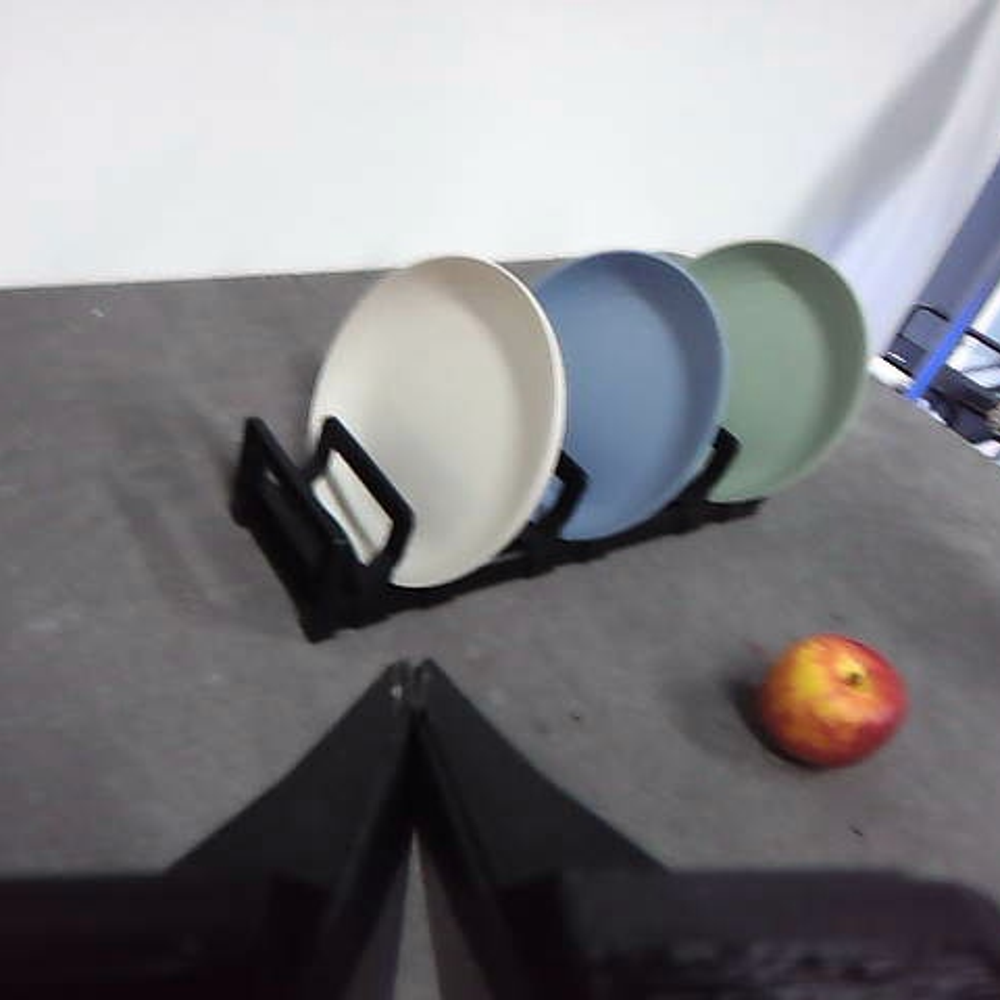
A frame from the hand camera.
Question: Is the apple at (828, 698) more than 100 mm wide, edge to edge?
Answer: No.

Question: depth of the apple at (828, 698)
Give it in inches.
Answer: 21 in.

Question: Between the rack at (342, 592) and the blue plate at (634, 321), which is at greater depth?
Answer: The blue plate.

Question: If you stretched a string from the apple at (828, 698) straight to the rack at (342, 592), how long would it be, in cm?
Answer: 28 cm.

